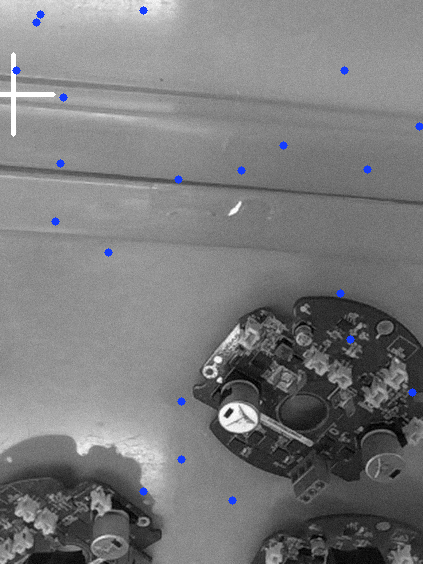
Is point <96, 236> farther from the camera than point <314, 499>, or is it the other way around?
point <314, 499>
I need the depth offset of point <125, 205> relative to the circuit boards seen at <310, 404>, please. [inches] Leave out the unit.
-3.4
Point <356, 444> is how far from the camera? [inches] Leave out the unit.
8.7
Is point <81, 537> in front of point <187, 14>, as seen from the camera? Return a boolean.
false
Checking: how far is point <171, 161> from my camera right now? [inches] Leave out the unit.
5.1
